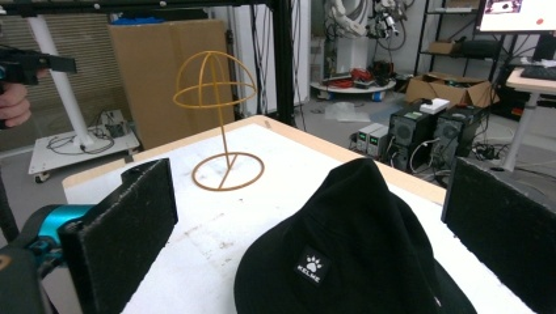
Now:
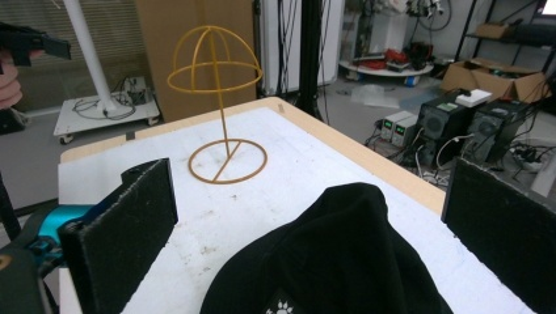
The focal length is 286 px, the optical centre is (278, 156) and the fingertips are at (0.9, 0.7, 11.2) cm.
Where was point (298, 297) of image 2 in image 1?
[323, 250]
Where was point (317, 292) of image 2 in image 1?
[338, 243]
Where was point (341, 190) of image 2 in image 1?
[343, 167]
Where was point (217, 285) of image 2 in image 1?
[244, 265]
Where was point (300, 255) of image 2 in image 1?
[321, 217]
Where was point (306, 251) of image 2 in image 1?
[324, 214]
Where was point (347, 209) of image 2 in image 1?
[354, 174]
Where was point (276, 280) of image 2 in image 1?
[302, 239]
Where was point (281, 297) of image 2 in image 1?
[308, 253]
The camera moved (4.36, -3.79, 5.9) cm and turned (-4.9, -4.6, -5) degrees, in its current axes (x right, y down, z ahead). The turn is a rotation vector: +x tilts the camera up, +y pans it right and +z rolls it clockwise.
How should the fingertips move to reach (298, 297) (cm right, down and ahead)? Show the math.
Match in image 1: (323, 250)
Lens distortion: small
Corrected for the turn = (323, 250) rotated by (4.9, 4.6, 5) degrees = (338, 229)
Disparity in y = 229 - 297 = -68 px
Pixels from centre = 229 - 156 = 73 px
Depth = (focal length * move down - pixels from centre * move ahead) / disparity = (286 * (-3.79) - 73 * 5.9) / (-68) = (-1083.94 - 430.7) / (-68) = -1514.64 / (-68) = 22.3 cm
Right of the camera ~ 1.6 cm
Down from the camera ~ 11.2 cm
Offset = (right, down, depth) - fingertips = (1.6, 11.2, 22.3) - (0.9, 0.7, 11.2) = (0.7, 10.5, 11.1) cm
Would closing now pinch that exact spot? no
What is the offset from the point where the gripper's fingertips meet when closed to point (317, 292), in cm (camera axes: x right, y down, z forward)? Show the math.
Match in image 1: (338, 243)
Lens distortion: small
Corrected for the turn = (338, 243) rotated by (4.9, 4.6, 5) degrees = (354, 224)
Disparity in y = 224 - 292 = -68 px
Pixels from centre = 224 - 156 = 68 px
Depth = (focal length * move down - pixels from centre * move ahead) / disparity = (286 * (-3.79) - 68 * 5.9) / (-68) = (-1083.94 - 401.2) / (-68) = -1485.14 / (-68) = 21.8 cm
Right of the camera ~ 3.1 cm
Down from the camera ~ 10.5 cm
Offset = (right, down, depth) - fingertips = (3.1, 10.5, 21.8) - (0.9, 0.7, 11.2) = (2.2, 9.8, 10.6) cm
Would closing now pinch that exact spot? no
